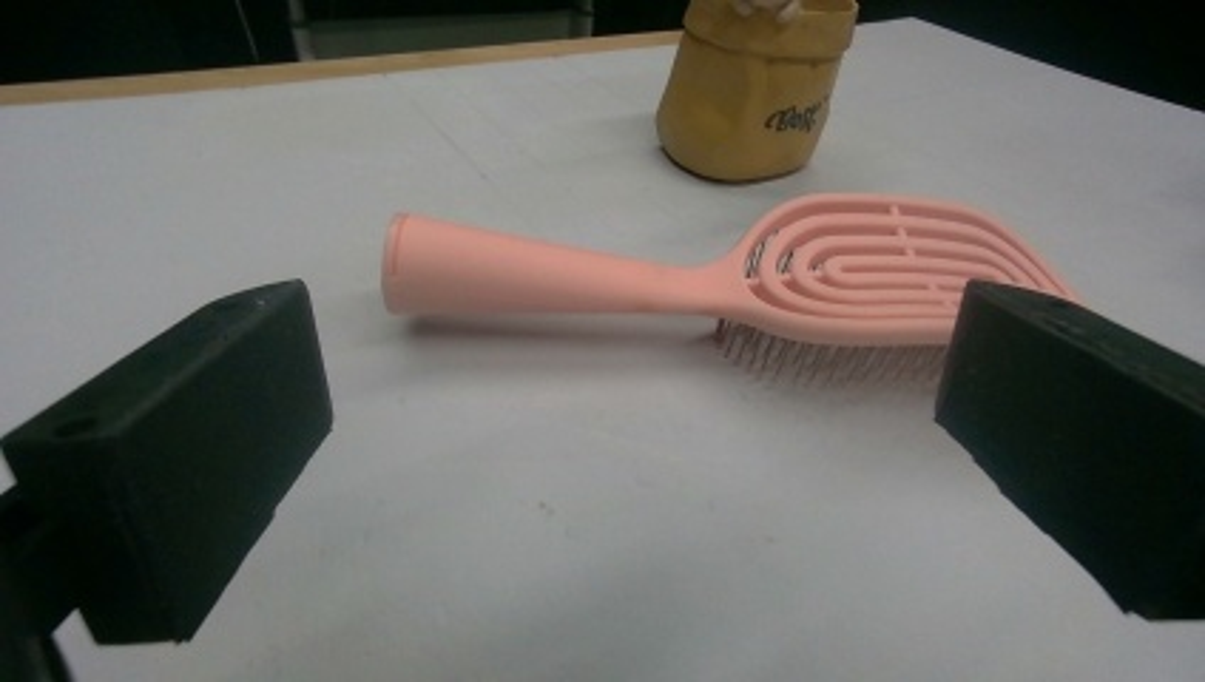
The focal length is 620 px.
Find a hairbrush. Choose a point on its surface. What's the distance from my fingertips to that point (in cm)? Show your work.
Where the fingertips would meet: at (630, 315), depth ≈ 10.8 cm
Hairbrush: at (683, 274), depth ≈ 19.3 cm
Forward = object depth - fingertip depth = 19.3 - 10.8 = 8.5 cm
Right of the fingertips ≈ 2.0 cm
Down from the fingertips ≈ -1.7 cm
Total distance = √(forward² + right² + down²) = √(8.5² + 2.0² + (-1.7)²) = 8.9 cm
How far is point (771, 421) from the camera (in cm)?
18.5
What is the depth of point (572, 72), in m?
0.416
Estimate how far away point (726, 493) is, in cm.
16.4
